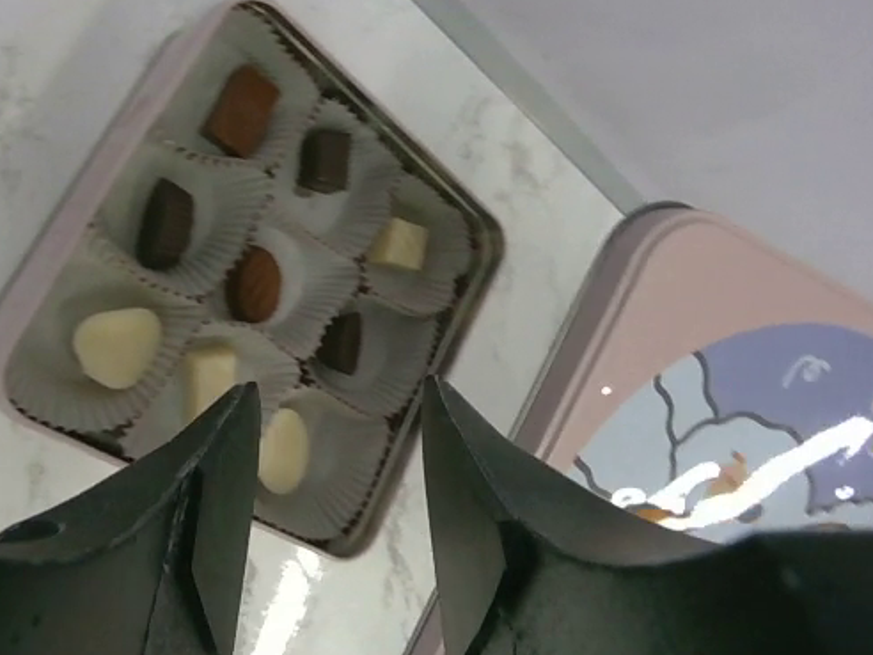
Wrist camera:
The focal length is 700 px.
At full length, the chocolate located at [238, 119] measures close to 4 cm.
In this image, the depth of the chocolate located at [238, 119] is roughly 29 cm.
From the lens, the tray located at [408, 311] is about 35 cm away.
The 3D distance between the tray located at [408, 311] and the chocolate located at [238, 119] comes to 13 cm.
